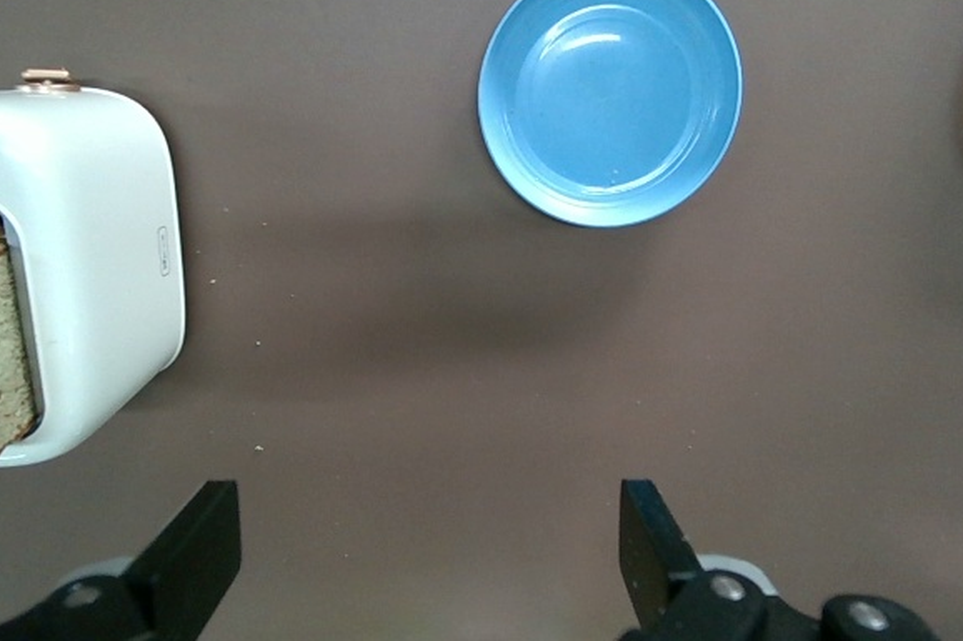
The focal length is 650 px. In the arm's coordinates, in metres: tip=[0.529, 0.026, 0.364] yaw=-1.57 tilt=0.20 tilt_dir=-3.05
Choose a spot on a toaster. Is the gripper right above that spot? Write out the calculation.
Toaster: at (59, 162)
Where the gripper would land: (451, 196)
Gap right in the picture ≈ -0.220 m
Gap up in the picture ≈ 0.055 m
Picture right, in the arm's axes = (cos(yaw), sin(yaw)) = (cos(-1.57), sin(-1.57)) = (0.001, -1.000)
Picture up, in the arm's axes = (-sin(yaw), cos(yaw)) = (1.000, 0.001)
Move = gap right · picture right + gap up · picture up = -0.220 · (0.001, -1.000) + 0.055 · (1.000, 0.001) = (0.055, 0.220) m
Target = tip + move = (0.529, 0.026) + (0.055, 0.220) = (0.584, 0.246) m
Length of the move = √(0.055² + 0.220²) = 0.227 m
Lined up (within 0.02 m)? 0.227 ≥ 0.02, so no
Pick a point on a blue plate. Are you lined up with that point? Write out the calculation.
Blue plate: at (610, 79)
Where the gripper would land: (451, 196)
Gap right in the picture ≈ 0.125 m
Gap up in the picture ≈ 0.089 m
Picture right, in the arm's axes = (cos(yaw), sin(yaw)) = (cos(-1.57), sin(-1.57)) = (0.001, -1.000)
Picture up, in the arm's axes = (-sin(yaw), cos(yaw)) = (1.000, 0.001)
Move = gap right · picture right + gap up · picture up = 0.125 · (0.001, -1.000) + 0.089 · (1.000, 0.001) = (0.089, -0.125) m
Target = tip + move = (0.529, 0.026) + (0.089, -0.125) = (0.618, -0.099) m
Length of the move = √(0.089² + (-0.125)²) = 0.153 m
Lined up (within 0.02 m)? 0.153 ≥ 0.02, so no
